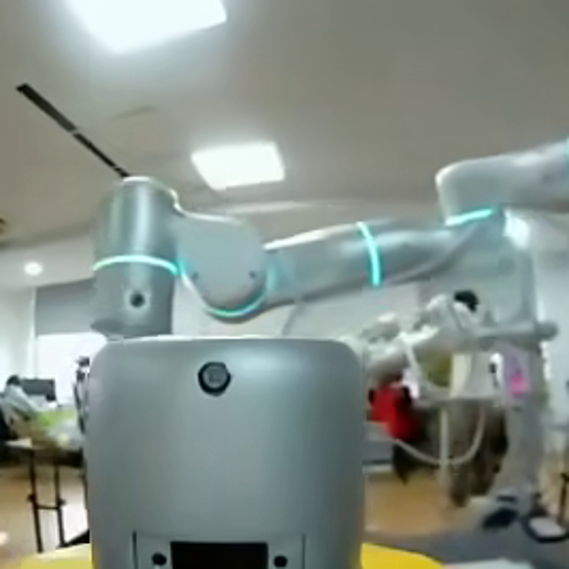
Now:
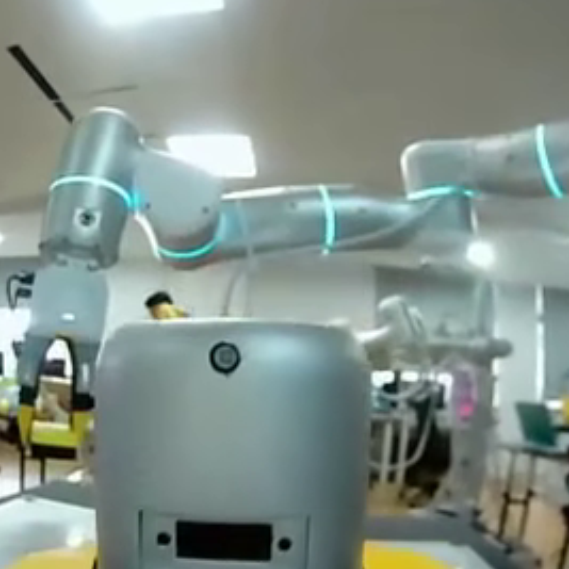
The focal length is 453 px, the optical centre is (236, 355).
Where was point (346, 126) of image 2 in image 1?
[366, 120]
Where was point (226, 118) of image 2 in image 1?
[246, 128]
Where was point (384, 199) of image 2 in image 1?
[424, 228]
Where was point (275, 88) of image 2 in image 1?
[291, 91]
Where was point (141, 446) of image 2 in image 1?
moved
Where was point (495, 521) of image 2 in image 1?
[555, 503]
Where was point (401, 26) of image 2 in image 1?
[406, 14]
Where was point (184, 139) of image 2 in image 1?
[208, 154]
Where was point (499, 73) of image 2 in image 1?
[510, 48]
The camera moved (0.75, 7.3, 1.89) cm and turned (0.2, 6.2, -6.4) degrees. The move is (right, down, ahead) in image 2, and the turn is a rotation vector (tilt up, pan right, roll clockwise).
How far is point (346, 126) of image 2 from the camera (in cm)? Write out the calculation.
Same point in image 1: (366, 120)
Lens distortion: too large to triangulate
Depth ≈ 267.6 cm
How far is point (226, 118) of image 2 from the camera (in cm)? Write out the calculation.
Same point in image 1: (246, 128)
Lens distortion: too large to triangulate
Depth ≈ 269.8 cm
